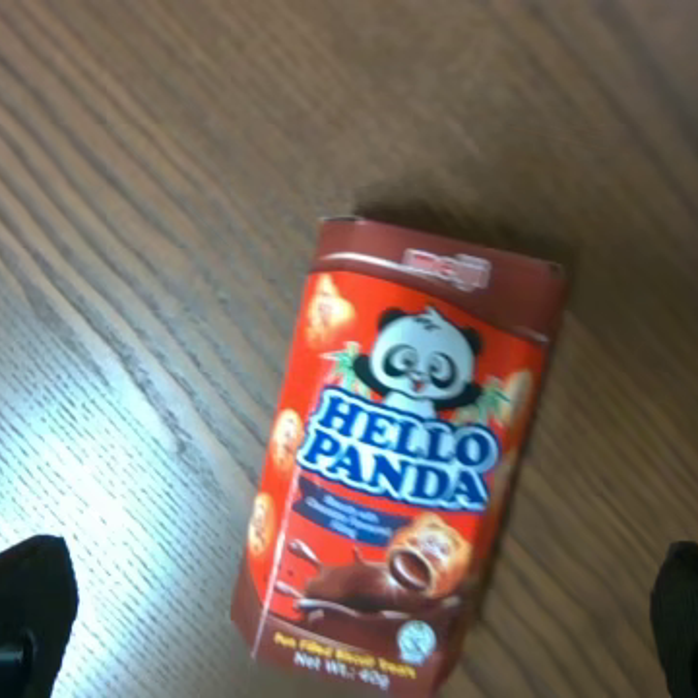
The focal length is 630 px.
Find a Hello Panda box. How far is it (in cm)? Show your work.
Location: (429, 317)
Endpoints: (273, 427), (508, 487)
Size in the image = sqrt((508 - 273)**2 + (487 - 427)**2) = 243 px
True size ~ 7.7 cm
Distance = focal length * true size / size in the image = 630 * 7.7 / 243 = 20.0 cm
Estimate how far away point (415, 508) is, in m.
0.191
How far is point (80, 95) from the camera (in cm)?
22.4
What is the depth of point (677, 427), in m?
0.230
